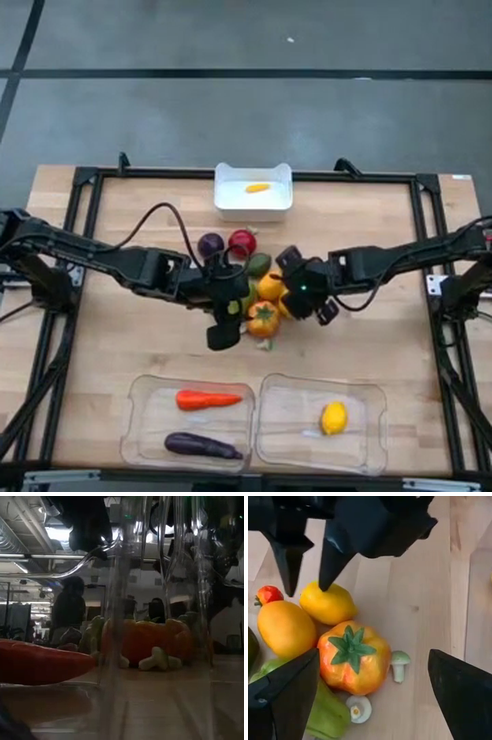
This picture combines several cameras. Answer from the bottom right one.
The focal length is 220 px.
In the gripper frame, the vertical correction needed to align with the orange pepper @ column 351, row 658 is 0.053 m down.
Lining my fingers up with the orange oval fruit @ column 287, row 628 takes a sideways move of 0.083 m to the left.
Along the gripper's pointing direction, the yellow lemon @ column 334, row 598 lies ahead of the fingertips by 0.154 m.
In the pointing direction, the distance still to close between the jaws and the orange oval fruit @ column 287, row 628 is 0.116 m.
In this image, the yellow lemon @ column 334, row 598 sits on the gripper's left.
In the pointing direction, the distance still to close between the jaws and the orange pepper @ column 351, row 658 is 0.091 m.
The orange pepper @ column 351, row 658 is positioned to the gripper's left.
